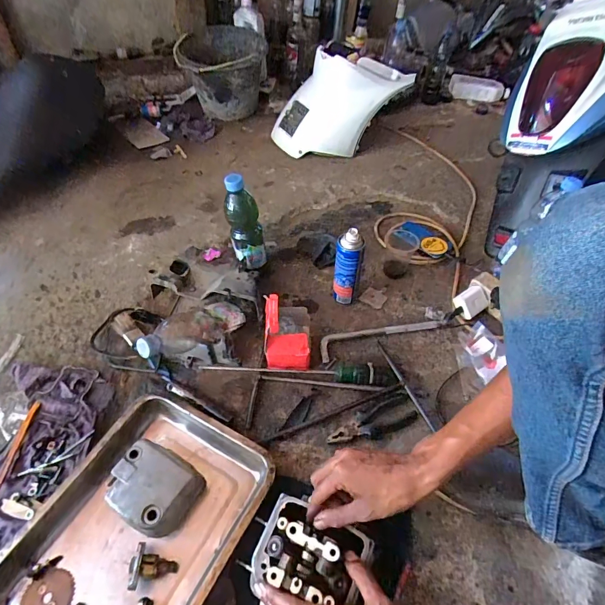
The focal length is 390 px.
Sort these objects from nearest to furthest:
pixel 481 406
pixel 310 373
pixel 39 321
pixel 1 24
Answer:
pixel 481 406 < pixel 310 373 < pixel 39 321 < pixel 1 24

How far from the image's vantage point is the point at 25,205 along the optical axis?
106.0 centimetres

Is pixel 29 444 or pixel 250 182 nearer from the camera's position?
pixel 29 444

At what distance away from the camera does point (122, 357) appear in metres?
0.718

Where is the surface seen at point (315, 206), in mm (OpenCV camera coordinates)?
(34, -255, 1022)

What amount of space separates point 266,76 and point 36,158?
804 millimetres

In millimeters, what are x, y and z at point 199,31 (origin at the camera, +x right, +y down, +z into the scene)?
(-347, -916, 1304)

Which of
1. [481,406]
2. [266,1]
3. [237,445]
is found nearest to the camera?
[481,406]

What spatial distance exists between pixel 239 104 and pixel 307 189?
1.625 ft

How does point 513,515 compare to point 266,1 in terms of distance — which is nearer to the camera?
point 513,515

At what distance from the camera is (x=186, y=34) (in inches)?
51.68

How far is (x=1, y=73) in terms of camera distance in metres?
1.248

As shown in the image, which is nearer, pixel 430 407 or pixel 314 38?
pixel 430 407

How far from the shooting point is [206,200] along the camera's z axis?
3.485ft

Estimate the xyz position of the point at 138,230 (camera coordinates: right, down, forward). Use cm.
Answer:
(-40.7, -17.9, 95.8)

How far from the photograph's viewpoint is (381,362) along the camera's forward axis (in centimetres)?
72.0

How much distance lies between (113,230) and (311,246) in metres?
0.512

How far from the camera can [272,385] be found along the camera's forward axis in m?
0.699

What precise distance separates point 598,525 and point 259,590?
1.250 ft

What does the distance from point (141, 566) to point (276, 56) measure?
1488 mm

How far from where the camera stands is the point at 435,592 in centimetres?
50.3

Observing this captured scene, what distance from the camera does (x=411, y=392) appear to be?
66.9 centimetres

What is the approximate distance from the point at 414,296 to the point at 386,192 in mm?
367
